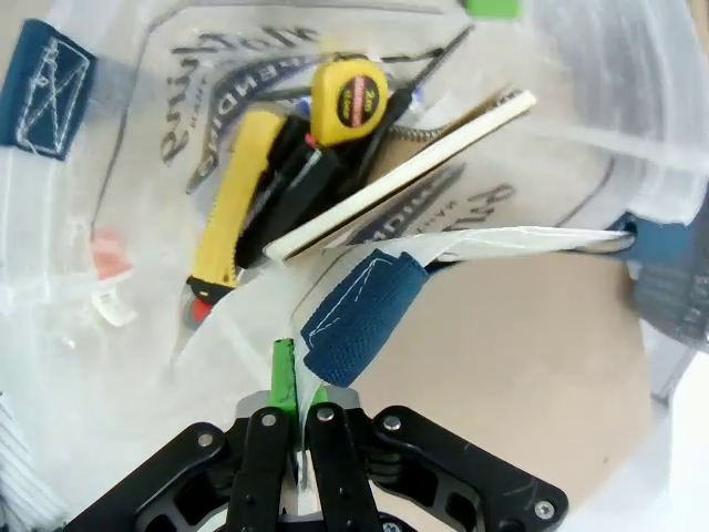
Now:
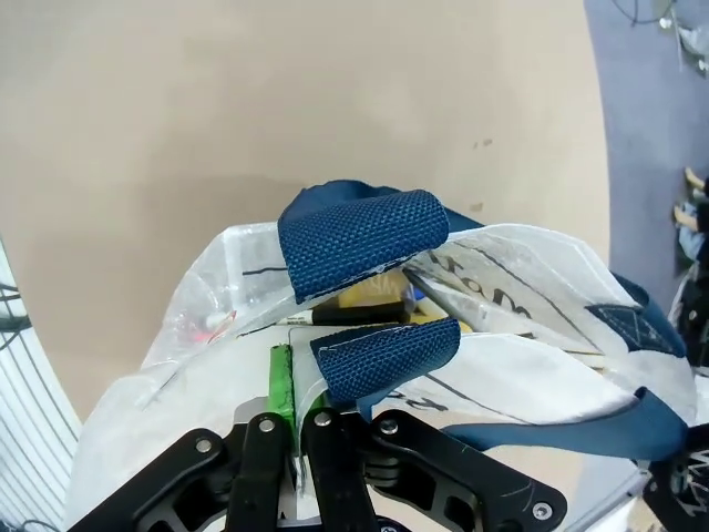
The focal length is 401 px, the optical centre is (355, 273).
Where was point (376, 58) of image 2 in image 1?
out of view
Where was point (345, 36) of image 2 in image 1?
out of view
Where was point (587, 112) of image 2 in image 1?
out of view
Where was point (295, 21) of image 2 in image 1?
out of view
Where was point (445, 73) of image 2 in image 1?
out of view
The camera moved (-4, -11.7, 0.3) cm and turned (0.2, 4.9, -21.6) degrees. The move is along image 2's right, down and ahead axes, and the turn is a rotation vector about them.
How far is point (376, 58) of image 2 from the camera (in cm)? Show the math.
Match in image 1: out of view, so can't triangulate
Estimated depth: about 28.2 cm
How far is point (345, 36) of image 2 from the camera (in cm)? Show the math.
Match in image 1: out of view, so can't triangulate
Estimated depth: about 27.0 cm
